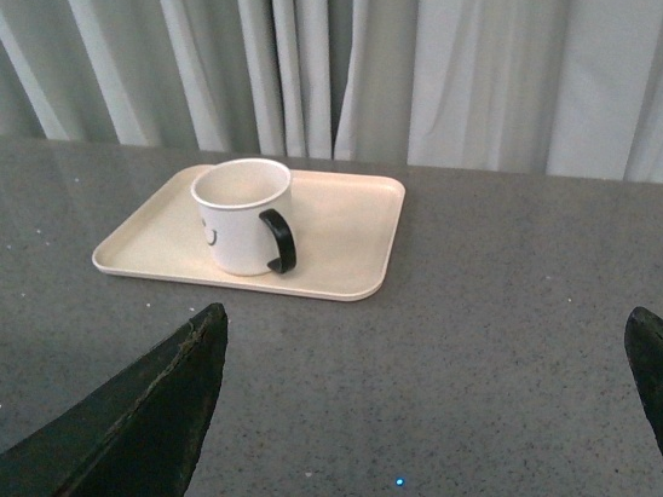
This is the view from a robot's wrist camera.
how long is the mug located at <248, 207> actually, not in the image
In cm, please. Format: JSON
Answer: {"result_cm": 12.0}
